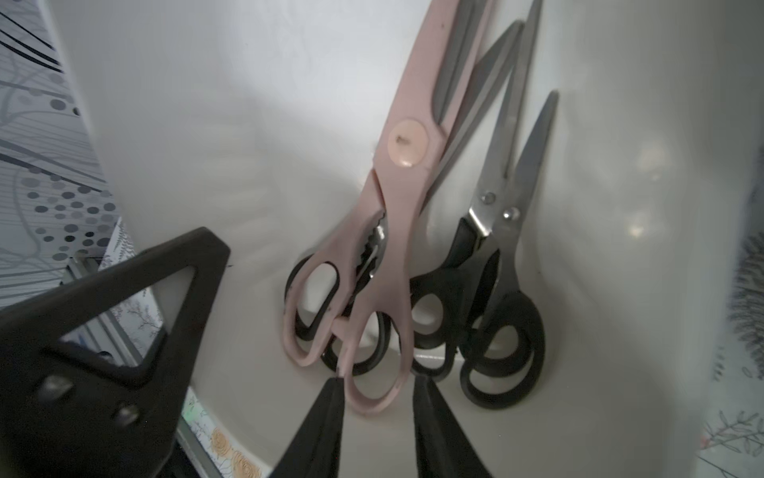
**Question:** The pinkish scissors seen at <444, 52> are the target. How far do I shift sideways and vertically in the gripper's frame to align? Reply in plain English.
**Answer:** Shift 23 mm right and 101 mm up.

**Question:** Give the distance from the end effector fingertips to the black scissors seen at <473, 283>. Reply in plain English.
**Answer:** Around 60 mm, I'd say.

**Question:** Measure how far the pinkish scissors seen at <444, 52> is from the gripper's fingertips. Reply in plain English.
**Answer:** 117 mm.

